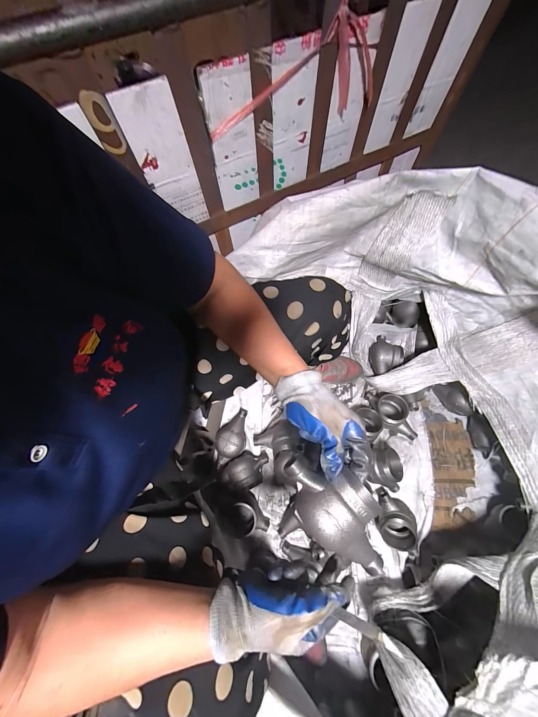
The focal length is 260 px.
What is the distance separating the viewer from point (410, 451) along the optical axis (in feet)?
2.353

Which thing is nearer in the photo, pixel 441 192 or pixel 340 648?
pixel 441 192

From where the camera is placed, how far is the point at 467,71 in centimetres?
61.6

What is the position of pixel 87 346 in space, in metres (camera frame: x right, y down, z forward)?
(-0.132, -0.009, 0.189)

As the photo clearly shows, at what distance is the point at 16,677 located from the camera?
0.209 m

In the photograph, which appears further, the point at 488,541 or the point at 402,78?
the point at 488,541

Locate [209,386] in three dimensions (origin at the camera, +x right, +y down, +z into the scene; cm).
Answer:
(-10.8, 5.0, 47.3)

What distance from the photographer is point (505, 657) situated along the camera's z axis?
370 millimetres

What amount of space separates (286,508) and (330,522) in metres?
0.450

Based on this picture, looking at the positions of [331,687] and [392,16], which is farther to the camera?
[331,687]

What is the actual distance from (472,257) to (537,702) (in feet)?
2.346

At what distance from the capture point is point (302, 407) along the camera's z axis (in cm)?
31.2

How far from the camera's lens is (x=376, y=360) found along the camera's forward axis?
2.562 ft

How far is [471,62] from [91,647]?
3.929ft

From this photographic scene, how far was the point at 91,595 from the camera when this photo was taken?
10.38 inches

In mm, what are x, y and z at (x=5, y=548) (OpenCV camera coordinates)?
(-180, 130, 178)

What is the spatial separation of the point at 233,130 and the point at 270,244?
0.697ft

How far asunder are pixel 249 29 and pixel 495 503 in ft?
3.670

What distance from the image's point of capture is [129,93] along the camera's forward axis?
39.5cm

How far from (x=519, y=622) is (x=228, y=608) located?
0.507 meters

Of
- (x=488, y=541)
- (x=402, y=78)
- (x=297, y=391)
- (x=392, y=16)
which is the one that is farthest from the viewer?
(x=488, y=541)

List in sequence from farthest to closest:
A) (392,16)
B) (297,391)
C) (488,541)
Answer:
(488,541) → (392,16) → (297,391)

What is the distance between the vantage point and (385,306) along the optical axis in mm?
811
